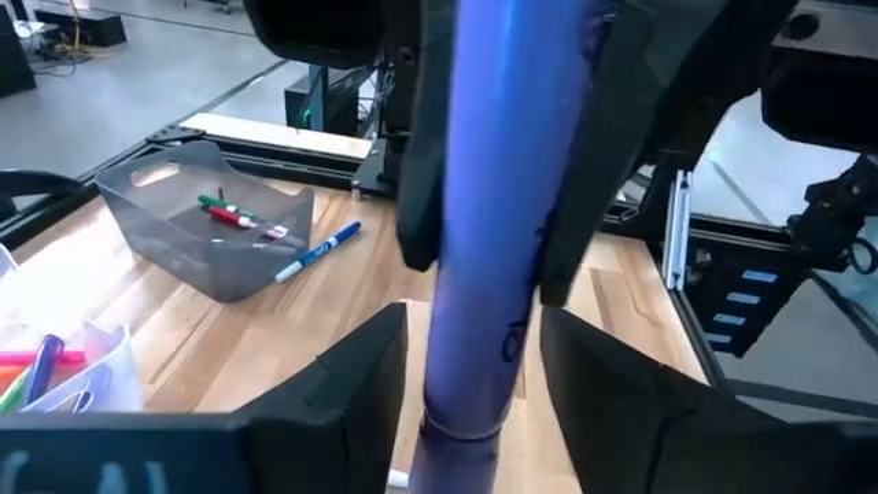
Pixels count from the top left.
how wide would u say the grey bin located at (207, 227) is
Answer: 21.7 cm
what is distance of the grey bin located at (207, 227) to the camera
Answer: 53.2 cm
Camera-to-blue marker located at (317, 254) range?
Answer: 51.0 cm
